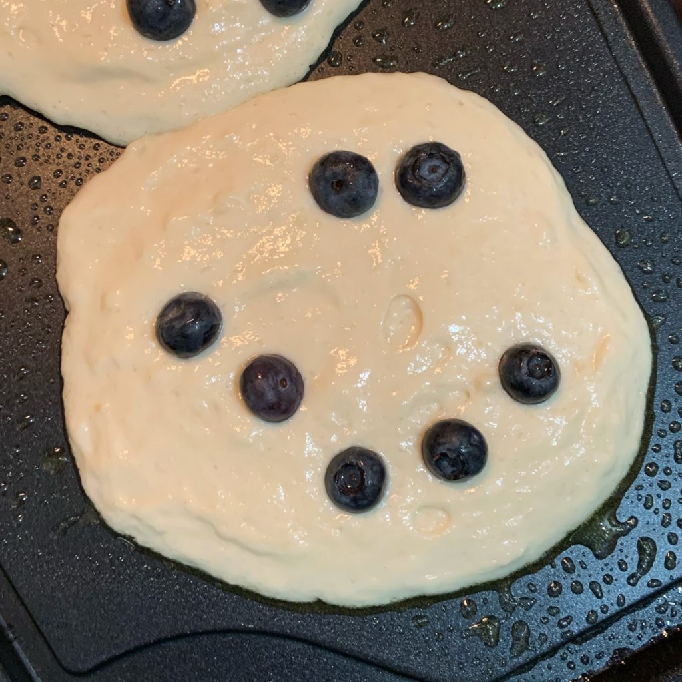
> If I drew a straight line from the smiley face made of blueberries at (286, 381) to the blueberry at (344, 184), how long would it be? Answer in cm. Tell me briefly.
Roughly 4.5 centimetres in a straight line.
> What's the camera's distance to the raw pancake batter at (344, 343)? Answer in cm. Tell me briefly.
Maybe 23.2 centimetres.
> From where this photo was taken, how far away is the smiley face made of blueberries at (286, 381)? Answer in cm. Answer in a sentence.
That's 22.5 centimetres.
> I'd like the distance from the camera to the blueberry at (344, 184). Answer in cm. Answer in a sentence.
It's about 22.6 centimetres away.
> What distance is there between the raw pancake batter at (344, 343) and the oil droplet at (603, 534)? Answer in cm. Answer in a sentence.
It's about 7.8 centimetres.
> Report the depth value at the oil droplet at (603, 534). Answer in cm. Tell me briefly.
Maybe 24.5 centimetres.
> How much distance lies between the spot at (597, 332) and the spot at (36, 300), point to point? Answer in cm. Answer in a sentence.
It comes to 13.4 centimetres.
